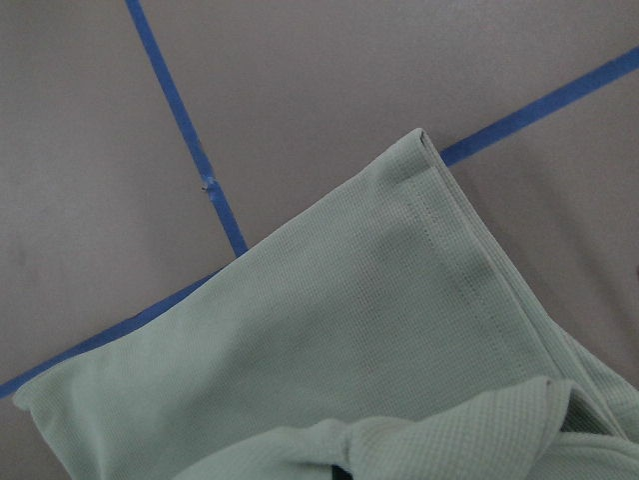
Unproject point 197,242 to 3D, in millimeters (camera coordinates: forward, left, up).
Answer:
(305, 81, -3)

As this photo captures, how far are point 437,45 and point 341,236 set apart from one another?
12.1cm

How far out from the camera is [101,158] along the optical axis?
33.4cm

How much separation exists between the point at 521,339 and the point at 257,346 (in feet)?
0.498

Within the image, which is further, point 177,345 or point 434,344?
point 177,345

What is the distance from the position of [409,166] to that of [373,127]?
0.033 meters

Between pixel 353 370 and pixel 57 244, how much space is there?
0.788 feet

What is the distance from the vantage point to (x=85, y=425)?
32.5 cm

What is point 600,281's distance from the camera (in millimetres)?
231

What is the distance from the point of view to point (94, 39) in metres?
0.340

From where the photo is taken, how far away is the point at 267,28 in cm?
29.6

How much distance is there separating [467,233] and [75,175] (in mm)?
280

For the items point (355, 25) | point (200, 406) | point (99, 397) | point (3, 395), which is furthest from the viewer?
point (3, 395)

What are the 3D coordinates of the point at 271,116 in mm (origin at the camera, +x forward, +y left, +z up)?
(293, 31, 77)

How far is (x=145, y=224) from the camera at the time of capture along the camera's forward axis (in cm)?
31.9

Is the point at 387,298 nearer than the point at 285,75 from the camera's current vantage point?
Yes

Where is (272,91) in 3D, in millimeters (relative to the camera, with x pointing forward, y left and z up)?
(293, 31, 93)

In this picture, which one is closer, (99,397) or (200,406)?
(200,406)

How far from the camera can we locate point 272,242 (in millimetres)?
286

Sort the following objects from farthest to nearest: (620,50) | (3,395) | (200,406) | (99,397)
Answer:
1. (3,395)
2. (99,397)
3. (200,406)
4. (620,50)

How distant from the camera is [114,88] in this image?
1.091 ft

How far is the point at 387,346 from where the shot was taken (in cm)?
26.1

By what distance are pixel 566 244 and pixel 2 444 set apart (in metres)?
0.423
